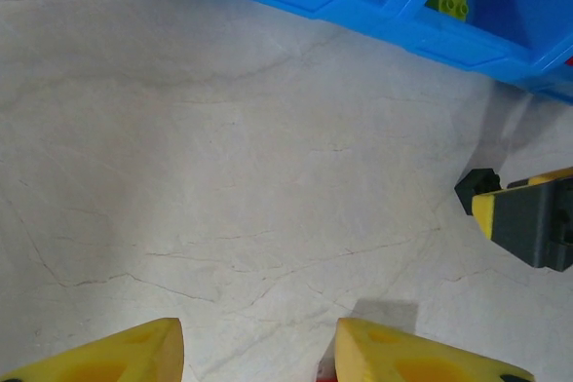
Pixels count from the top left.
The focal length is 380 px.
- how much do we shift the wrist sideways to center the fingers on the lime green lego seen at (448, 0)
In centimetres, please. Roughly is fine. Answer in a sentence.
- Measured sideways from the fingers, the position of the lime green lego seen at (448, 0) is 15 centimetres to the right.
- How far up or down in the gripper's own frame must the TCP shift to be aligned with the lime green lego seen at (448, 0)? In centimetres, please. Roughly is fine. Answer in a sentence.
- For the arm to point straight at the lime green lego seen at (448, 0), its up/down shift in the tool frame is 8 centimetres up.
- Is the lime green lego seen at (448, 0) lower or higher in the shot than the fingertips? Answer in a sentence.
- In the shot, the lime green lego seen at (448, 0) appears higher than the fingertips.
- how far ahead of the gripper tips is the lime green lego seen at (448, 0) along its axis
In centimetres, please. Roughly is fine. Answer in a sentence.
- Only counting the approach direction, the lime green lego seen at (448, 0) is forward of the fingertip plane by 27 centimetres.
